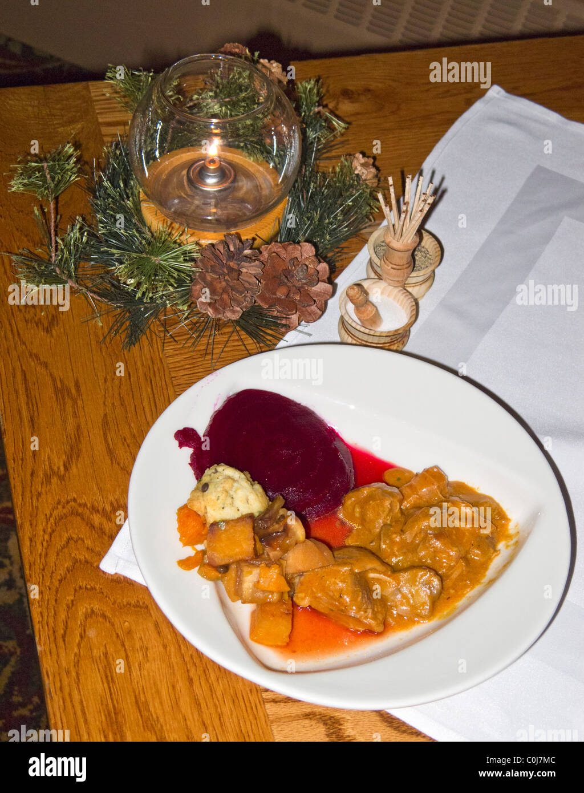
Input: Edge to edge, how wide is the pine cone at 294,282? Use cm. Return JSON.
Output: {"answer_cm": 5.6}
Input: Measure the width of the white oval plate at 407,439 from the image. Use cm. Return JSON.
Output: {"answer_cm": 29.9}
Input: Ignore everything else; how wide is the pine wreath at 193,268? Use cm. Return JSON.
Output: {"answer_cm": 27.6}
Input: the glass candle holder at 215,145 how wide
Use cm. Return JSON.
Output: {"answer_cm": 12.9}
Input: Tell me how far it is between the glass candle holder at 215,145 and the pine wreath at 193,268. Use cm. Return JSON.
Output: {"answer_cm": 9.4}
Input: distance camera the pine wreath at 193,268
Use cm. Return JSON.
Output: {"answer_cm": 81.9}
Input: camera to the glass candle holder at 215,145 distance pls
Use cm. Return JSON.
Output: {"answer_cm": 82.8}
